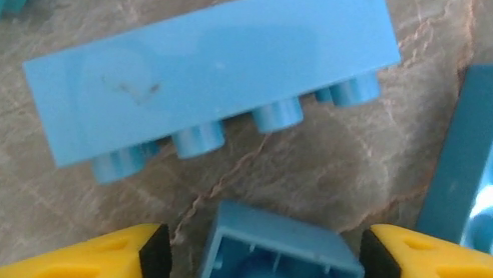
object length the light blue brick at (171, 77) (millimetres): 63
the light blue brick at (171, 77) real width (millimetres): 19
